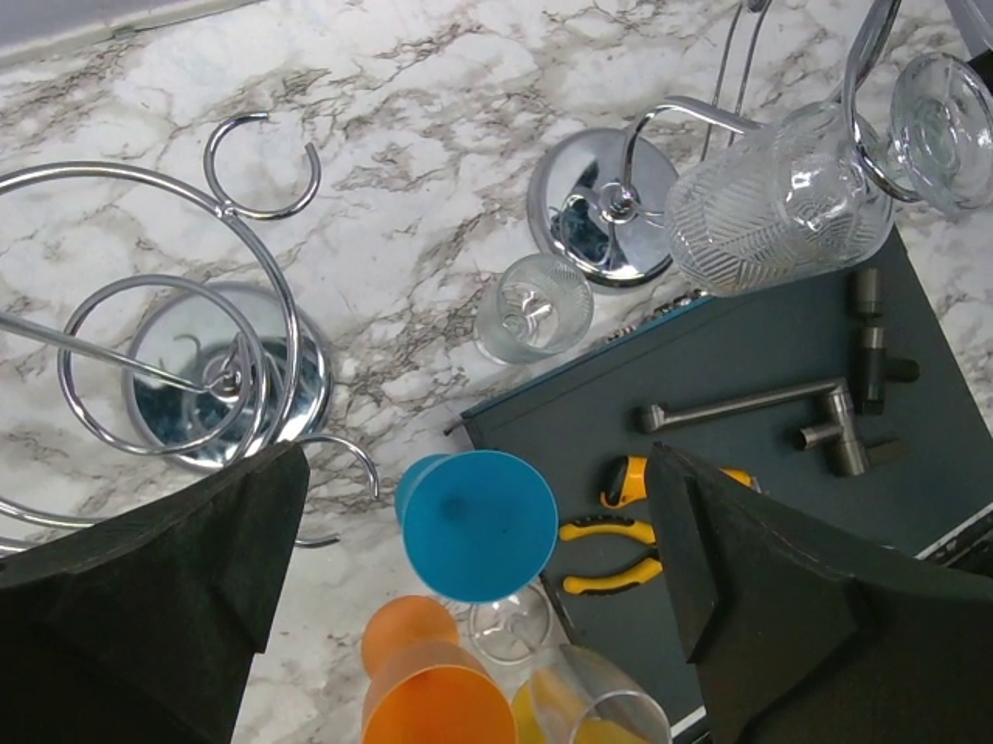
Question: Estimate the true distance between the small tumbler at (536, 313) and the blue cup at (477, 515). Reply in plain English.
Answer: From the small tumbler at (536, 313) to the blue cup at (477, 515) it is 14.1cm.

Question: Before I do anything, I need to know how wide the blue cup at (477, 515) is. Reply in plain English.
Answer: To fit around the blue cup at (477, 515), the fingers should spread 8.5cm.

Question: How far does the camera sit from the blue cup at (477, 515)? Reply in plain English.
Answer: In camera coordinates, the blue cup at (477, 515) has a depth of 36.2cm.

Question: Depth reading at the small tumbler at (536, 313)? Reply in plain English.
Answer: The small tumbler at (536, 313) lies at roughly 41.3cm from the camera.

